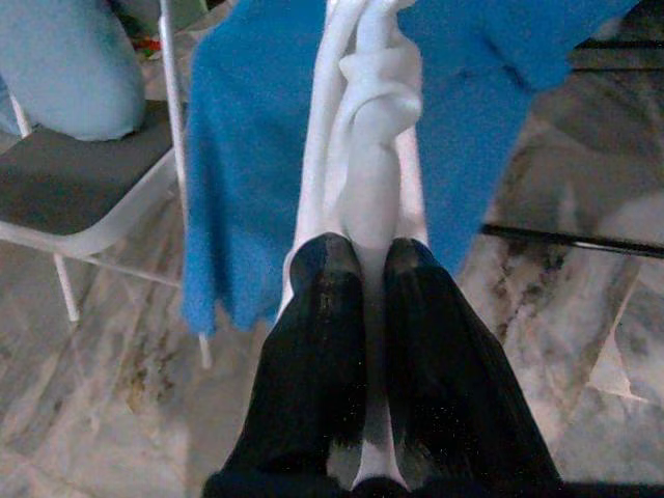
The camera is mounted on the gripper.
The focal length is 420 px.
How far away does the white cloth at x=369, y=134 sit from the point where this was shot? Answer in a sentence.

It's 96 mm away.

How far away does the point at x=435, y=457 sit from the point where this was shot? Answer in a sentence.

It's 62 mm away.

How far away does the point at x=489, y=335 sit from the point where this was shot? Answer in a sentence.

It's 67 mm away.

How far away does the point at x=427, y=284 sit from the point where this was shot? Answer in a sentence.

It's 70 mm away.

